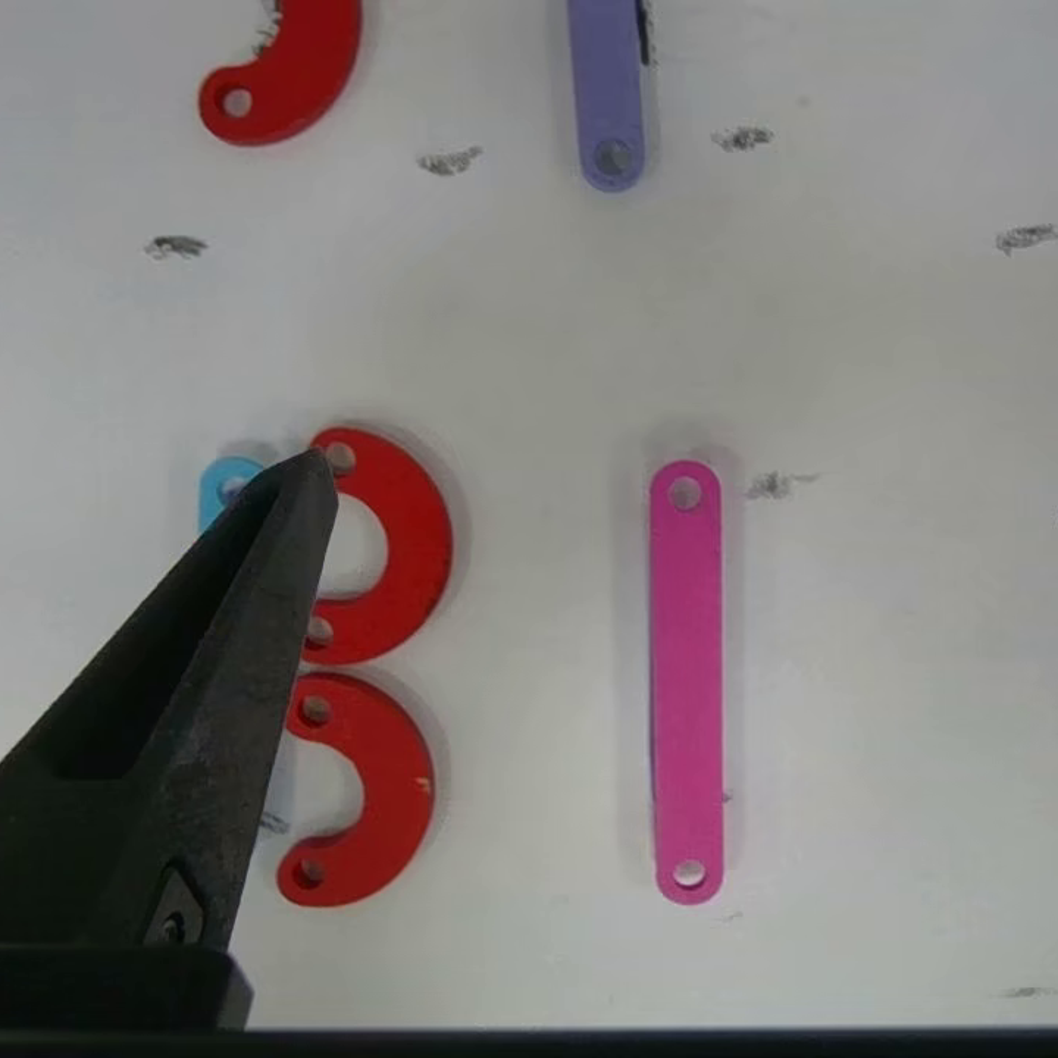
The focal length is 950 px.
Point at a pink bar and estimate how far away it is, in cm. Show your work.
Location: (688, 526)
Edges: (685, 462), (687, 904)
Size in the image = sqrt((687 - 685)**2 + (904 - 462)**2) = 442 px
Real size ~ 13.0 cm
Depth = focal length * real size / size in the image = 950 * 13.0 / 442 = 27.9 cm
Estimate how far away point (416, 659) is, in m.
0.279
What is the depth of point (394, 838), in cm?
27.8
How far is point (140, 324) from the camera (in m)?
0.266
